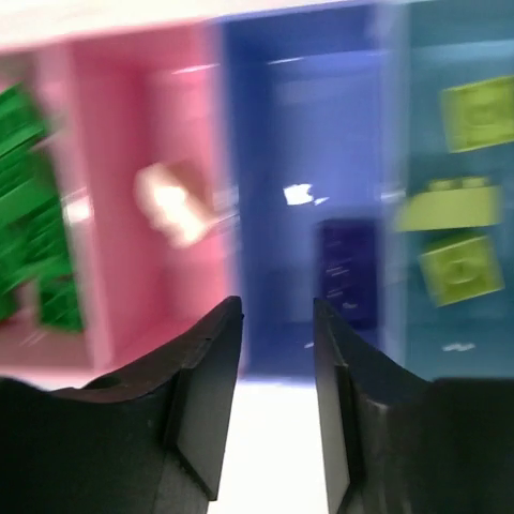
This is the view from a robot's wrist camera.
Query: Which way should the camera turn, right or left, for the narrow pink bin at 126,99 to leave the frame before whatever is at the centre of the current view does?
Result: right
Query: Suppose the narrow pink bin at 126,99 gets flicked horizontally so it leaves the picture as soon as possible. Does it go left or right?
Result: left
